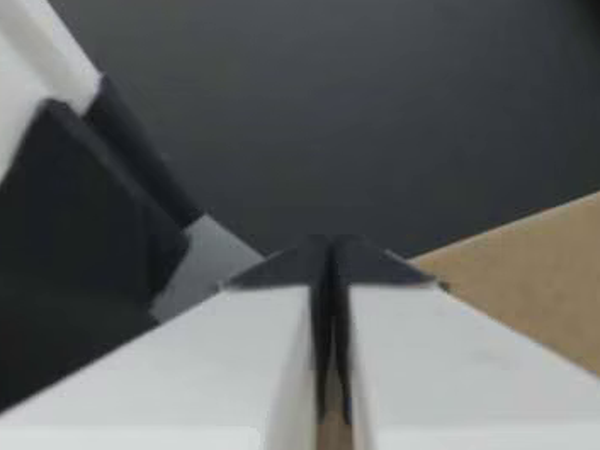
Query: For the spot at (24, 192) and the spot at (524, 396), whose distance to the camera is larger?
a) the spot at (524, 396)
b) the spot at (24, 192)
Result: b
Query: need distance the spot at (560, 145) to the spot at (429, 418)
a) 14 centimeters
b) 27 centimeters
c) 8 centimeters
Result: b
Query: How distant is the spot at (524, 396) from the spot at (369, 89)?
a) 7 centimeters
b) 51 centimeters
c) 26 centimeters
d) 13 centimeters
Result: c
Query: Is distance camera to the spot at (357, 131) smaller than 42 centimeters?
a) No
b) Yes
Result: b
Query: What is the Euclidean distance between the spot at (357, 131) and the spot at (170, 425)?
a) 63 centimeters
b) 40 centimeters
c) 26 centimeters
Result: c
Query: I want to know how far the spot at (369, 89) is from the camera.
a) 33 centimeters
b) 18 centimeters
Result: a
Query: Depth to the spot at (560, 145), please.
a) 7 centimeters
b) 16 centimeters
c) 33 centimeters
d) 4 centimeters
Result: c
